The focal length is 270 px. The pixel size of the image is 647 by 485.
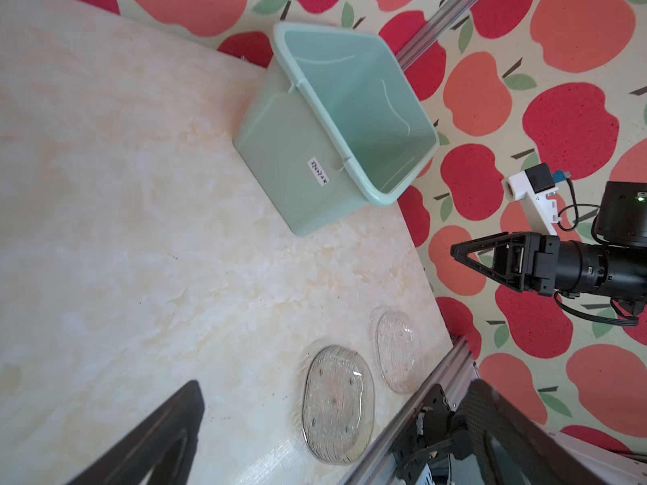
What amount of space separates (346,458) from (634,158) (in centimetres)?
71.2

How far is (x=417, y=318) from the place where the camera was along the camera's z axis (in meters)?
0.641

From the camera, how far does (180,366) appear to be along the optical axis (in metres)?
0.320

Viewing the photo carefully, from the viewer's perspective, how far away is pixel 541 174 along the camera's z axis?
319 mm

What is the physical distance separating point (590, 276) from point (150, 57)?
0.655 metres

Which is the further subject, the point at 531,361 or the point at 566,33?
the point at 531,361

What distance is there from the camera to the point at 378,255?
2.048ft

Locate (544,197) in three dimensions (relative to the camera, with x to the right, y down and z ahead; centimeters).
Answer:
(27.5, -5.2, 32.3)

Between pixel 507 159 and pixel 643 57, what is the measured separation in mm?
247

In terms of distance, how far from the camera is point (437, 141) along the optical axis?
553 mm

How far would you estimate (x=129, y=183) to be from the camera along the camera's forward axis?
0.347 m

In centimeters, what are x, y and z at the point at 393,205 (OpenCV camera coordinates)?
(19.6, -9.5, 74.1)

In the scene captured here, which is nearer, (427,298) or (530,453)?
(530,453)

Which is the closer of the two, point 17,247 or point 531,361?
point 17,247

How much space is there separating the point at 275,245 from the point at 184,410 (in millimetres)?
374

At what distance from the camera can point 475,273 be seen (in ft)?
2.320

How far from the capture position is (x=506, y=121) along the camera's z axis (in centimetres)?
60.4
